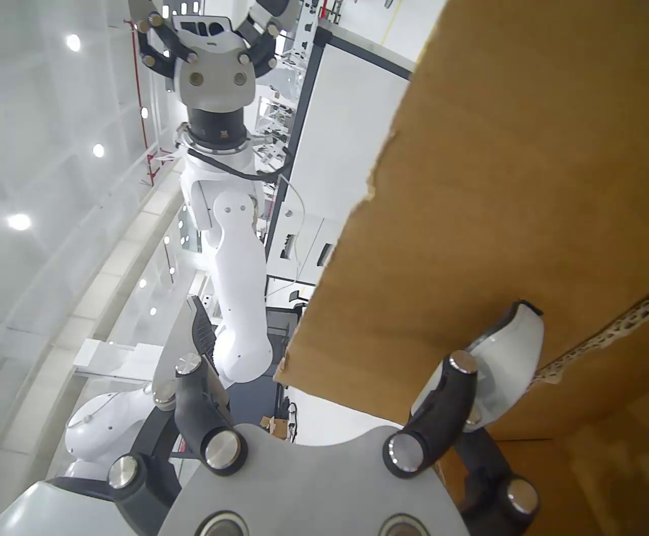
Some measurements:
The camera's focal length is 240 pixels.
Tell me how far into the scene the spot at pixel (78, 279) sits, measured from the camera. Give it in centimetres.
386.1 centimetres
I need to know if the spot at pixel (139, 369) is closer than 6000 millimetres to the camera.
yes
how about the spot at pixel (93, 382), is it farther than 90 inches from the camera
yes
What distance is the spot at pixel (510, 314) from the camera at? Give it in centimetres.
8.0 centimetres
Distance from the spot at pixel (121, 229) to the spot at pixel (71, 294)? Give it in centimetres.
131.9 centimetres
